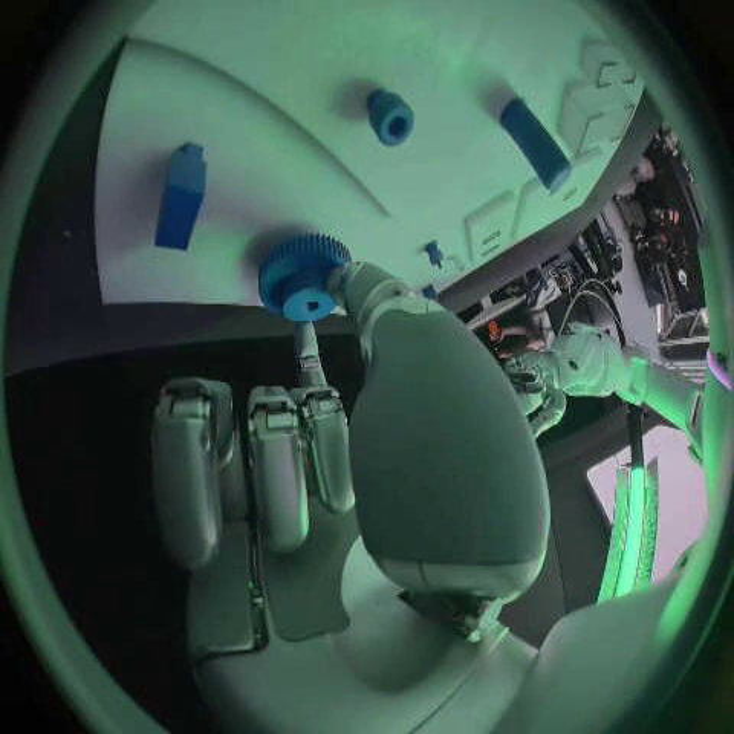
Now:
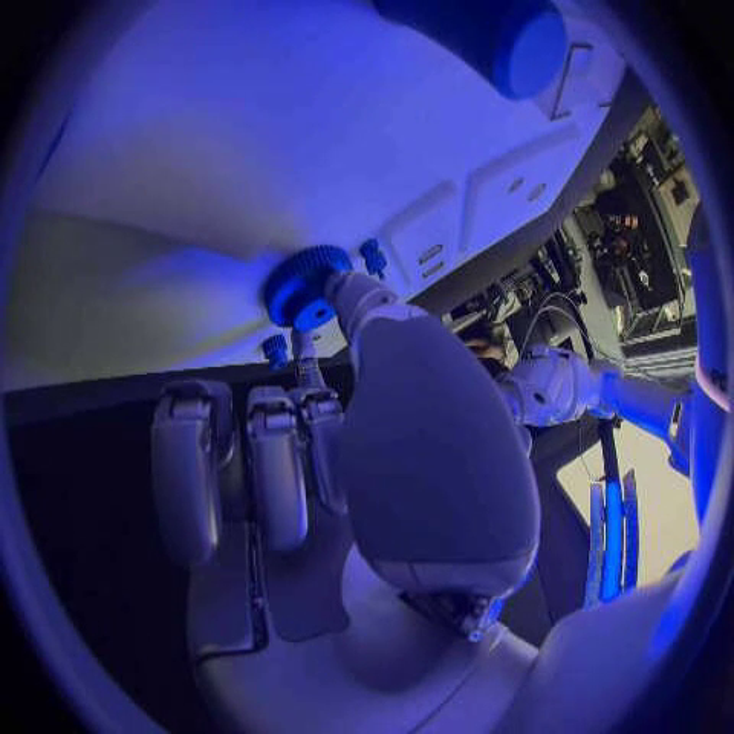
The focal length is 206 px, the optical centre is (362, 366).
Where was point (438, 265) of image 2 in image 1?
[495, 246]
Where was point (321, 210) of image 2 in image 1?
[439, 205]
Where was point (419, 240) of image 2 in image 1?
[486, 228]
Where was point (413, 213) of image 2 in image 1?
[486, 210]
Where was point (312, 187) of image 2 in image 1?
[441, 191]
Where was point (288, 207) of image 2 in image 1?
[425, 200]
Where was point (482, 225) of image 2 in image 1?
[528, 218]
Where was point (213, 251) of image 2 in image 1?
[376, 218]
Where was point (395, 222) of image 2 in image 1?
[474, 215]
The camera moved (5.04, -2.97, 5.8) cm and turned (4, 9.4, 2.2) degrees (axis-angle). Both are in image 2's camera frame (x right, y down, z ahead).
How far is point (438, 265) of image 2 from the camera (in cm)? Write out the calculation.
Same point in image 1: (495, 246)
Lens distortion: too large to triangulate
Depth ≈ 19.7 cm
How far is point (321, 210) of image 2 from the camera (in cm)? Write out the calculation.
Same point in image 1: (439, 205)
Lens distortion: too large to triangulate
Depth ≈ 8.4 cm
